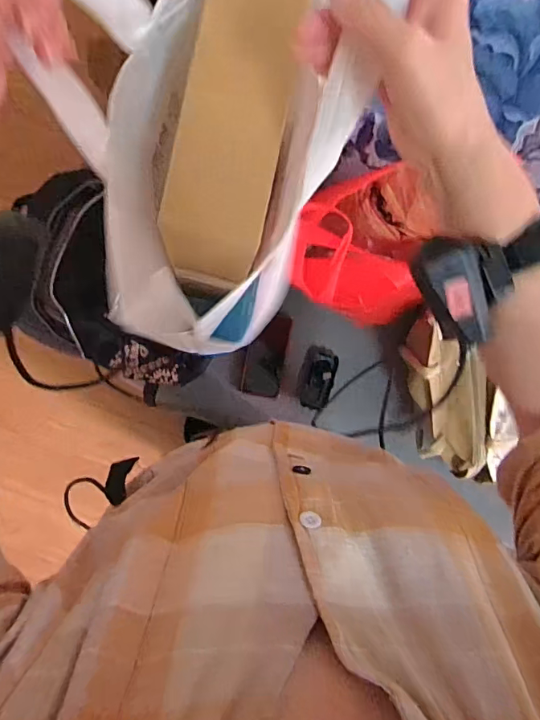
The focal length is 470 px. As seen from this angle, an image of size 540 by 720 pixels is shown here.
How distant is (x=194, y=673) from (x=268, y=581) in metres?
0.06

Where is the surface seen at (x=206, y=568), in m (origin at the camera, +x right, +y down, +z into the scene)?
(-0.032, 0.105, 0.239)

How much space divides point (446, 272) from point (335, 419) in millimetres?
665

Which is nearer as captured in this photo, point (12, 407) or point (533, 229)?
point (533, 229)

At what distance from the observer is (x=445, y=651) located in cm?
21.9

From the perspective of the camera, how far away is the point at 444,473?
0.86 m

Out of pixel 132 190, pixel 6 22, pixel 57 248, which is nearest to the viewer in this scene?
pixel 6 22

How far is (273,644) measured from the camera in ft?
0.73

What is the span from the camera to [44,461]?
141.9cm

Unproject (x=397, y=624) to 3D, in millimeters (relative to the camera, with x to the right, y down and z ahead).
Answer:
(62, 129, 231)

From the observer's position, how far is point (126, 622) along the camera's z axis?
219 millimetres

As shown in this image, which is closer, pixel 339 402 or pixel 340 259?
pixel 340 259

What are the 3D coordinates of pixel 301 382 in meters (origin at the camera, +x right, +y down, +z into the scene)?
(0.061, 0.044, 0.915)

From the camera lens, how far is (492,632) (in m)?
0.22

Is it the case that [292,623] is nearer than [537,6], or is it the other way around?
[292,623]

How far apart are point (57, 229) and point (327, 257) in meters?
0.46

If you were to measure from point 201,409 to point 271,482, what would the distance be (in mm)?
641

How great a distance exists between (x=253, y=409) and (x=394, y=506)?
0.65 meters

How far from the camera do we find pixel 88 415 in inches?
57.57

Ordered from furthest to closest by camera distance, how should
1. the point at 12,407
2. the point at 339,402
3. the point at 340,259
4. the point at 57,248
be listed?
the point at 12,407
the point at 339,402
the point at 57,248
the point at 340,259

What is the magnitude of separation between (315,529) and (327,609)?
4.3 cm

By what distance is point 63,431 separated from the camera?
4.714 feet

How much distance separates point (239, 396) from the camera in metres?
0.92
